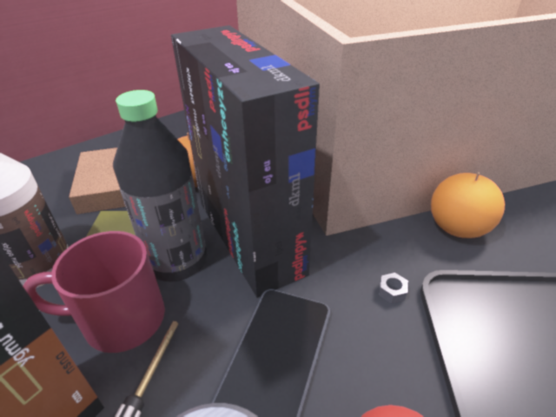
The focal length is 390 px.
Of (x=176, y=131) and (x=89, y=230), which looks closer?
(x=89, y=230)

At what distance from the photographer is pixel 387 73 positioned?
0.357 m

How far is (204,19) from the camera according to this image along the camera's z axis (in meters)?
0.922

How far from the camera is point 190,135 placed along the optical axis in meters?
0.440

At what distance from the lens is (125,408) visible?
302 millimetres

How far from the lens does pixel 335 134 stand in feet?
1.251

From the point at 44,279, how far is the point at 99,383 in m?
0.100

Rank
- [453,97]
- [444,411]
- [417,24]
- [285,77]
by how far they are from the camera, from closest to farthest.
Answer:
[285,77]
[444,411]
[453,97]
[417,24]

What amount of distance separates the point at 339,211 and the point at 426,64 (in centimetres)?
17.5

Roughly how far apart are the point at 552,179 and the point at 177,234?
507 millimetres

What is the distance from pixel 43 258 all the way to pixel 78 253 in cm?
7.7

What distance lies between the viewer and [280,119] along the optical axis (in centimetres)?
28.6

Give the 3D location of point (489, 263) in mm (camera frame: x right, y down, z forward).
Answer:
(231, 60, 431)

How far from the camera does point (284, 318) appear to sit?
14.61 inches

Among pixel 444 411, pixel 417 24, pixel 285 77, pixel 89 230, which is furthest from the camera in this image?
pixel 417 24

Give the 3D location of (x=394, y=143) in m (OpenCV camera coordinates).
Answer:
(0.122, -0.068, 0.413)

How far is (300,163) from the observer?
321mm

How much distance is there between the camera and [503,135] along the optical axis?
457 mm

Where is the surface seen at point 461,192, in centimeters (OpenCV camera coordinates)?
(19.8, -1.7, 42.4)

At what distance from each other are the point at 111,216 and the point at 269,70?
0.981 feet

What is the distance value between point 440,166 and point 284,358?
0.920 ft

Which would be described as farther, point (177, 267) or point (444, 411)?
point (177, 267)

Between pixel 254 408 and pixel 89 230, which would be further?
pixel 89 230
